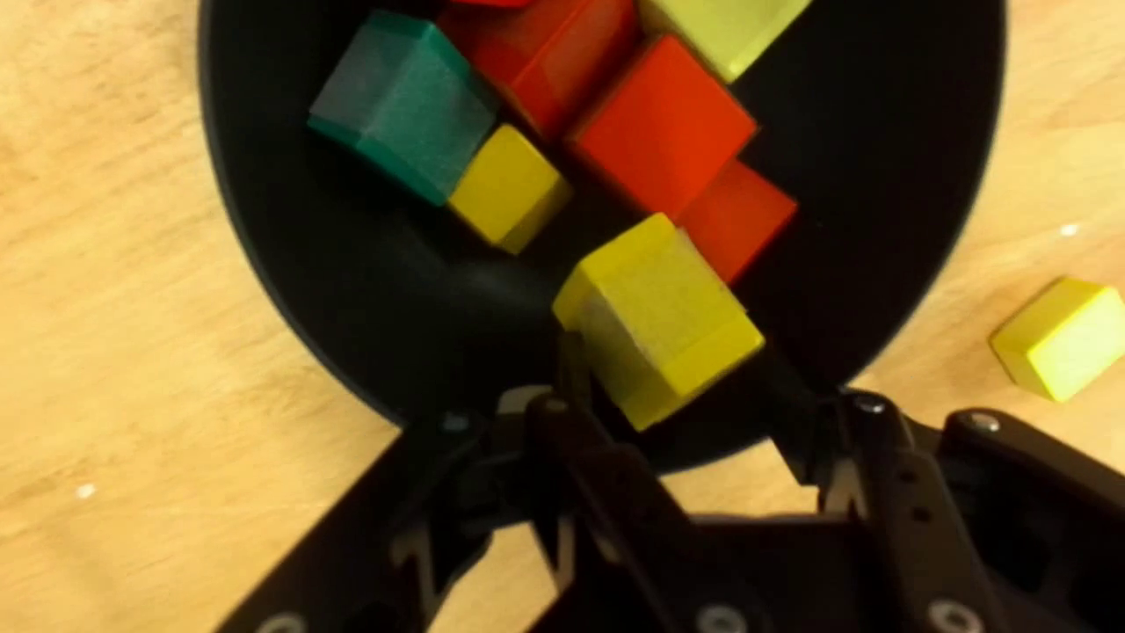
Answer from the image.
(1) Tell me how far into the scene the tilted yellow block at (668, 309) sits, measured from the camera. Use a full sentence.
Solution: The tilted yellow block at (668, 309) has a depth from the camera of 14.5 cm.
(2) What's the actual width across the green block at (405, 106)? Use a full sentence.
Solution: For the green block at (405, 106), the width is 3.9 cm.
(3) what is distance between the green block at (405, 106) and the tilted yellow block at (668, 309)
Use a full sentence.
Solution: The Euclidean distance from the green block at (405, 106) to the tilted yellow block at (668, 309) measures 7.9 cm.
